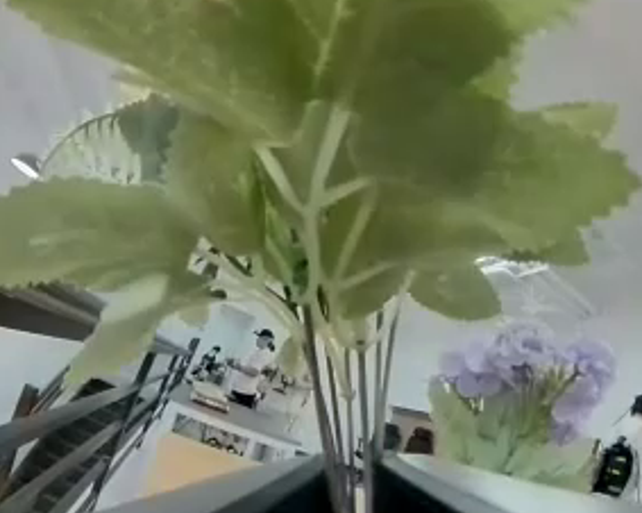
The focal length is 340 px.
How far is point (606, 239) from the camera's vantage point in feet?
9.14

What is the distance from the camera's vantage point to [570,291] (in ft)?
10.61

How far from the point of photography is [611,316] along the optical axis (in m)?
3.03

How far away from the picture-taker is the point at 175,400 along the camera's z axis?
172.4cm

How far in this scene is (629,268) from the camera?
285.4cm

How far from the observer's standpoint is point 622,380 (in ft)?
8.62

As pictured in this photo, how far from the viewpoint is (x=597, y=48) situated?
1.70m

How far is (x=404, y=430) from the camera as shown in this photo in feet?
17.13
